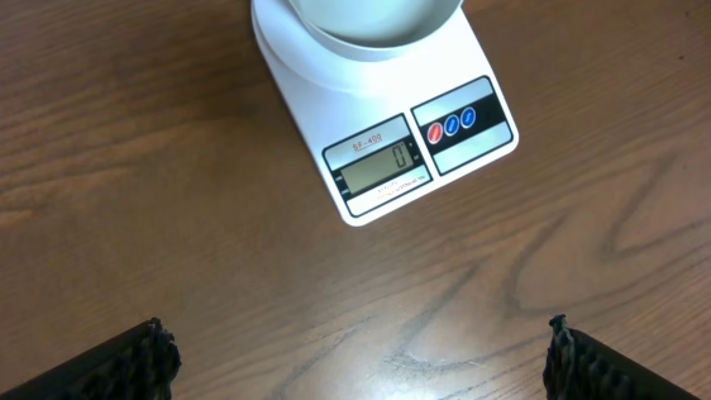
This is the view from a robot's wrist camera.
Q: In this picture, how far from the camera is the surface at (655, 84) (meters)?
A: 0.349 m
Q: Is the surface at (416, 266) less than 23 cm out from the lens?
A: Nope
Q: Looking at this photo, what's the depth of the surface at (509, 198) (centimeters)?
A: 32.8 cm
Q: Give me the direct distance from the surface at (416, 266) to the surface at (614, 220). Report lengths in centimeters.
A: 17.2 cm
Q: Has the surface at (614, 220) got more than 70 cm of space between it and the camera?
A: Nope
